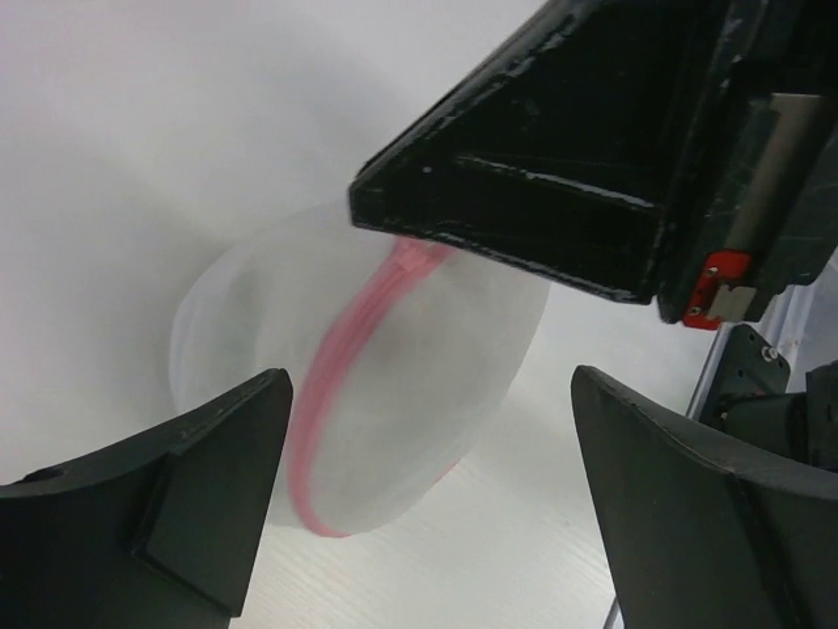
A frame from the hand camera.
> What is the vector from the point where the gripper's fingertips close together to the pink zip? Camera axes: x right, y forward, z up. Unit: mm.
[-8, 184, 56]
